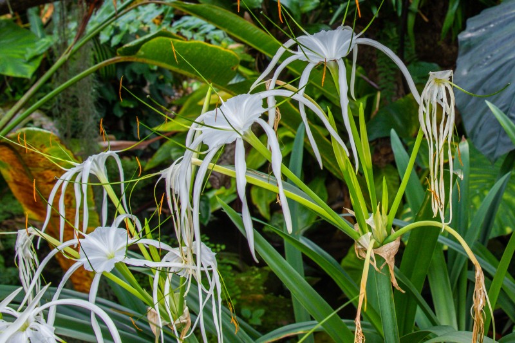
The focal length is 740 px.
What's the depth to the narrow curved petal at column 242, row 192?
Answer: About 52.1 centimetres
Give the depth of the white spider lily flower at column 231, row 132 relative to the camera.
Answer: About 55.8 centimetres
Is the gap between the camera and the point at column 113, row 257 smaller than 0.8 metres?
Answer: Yes
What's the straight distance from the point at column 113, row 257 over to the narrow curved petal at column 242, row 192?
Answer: About 14.6 centimetres
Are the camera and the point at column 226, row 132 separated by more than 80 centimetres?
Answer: No
